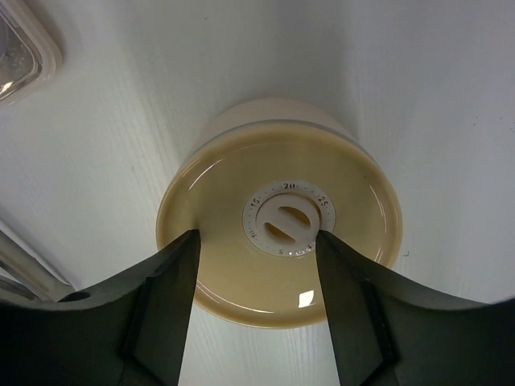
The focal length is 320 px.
Prompt: In this wrist-cam shot, is the lid at (29, 54) on the left or the right side of the fingers?
[1] right [2] left
Response: 2

Prompt: gripper pushed 1 in where it points... still short of the lid at (29, 54)?
[1] No [2] Yes
Response: 2

